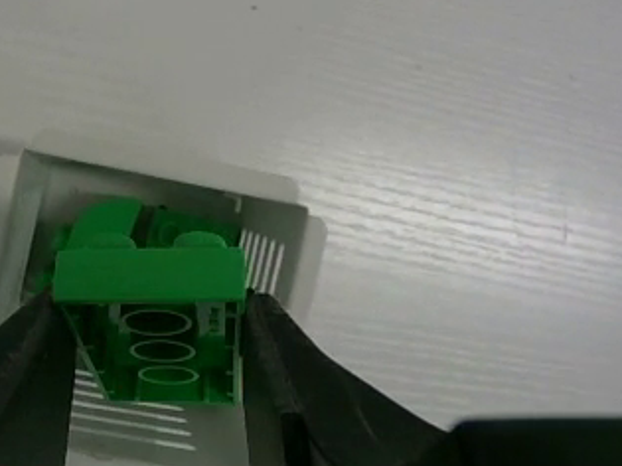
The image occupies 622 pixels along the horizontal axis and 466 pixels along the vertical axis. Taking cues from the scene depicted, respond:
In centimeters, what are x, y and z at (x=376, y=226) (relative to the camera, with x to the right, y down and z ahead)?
(2.5, -0.3, 31.8)

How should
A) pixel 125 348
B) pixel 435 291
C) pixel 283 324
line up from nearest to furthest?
1. pixel 283 324
2. pixel 125 348
3. pixel 435 291

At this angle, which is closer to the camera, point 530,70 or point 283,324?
point 283,324

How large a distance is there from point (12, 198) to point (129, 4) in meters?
0.086

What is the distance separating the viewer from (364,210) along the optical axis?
0.316 meters

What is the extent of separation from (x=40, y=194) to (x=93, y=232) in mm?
40

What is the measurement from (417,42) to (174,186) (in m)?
0.113

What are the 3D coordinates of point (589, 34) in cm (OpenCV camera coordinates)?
(11.3, -8.2, 33.6)

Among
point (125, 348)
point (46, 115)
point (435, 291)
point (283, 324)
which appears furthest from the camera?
point (435, 291)

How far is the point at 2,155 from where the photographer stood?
27.8 cm

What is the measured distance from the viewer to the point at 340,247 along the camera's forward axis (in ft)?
1.033

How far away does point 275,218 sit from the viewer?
0.303 metres

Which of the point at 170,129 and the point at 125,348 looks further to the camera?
the point at 170,129

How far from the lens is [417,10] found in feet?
1.038

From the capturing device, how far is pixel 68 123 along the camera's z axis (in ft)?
0.932

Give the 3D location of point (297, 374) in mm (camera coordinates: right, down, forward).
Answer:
(-2, 18, 101)

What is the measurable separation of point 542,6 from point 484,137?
2.30 inches

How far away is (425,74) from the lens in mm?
319

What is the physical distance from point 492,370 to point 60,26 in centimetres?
22.2

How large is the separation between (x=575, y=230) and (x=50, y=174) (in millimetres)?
215

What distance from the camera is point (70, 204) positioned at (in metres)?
0.283

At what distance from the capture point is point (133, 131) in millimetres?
291

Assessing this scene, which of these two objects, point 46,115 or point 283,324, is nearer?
point 283,324
